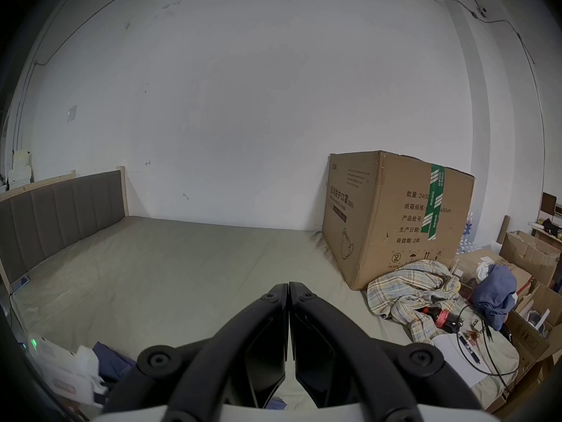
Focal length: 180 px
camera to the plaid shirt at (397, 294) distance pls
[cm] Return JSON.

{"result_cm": 48.9}

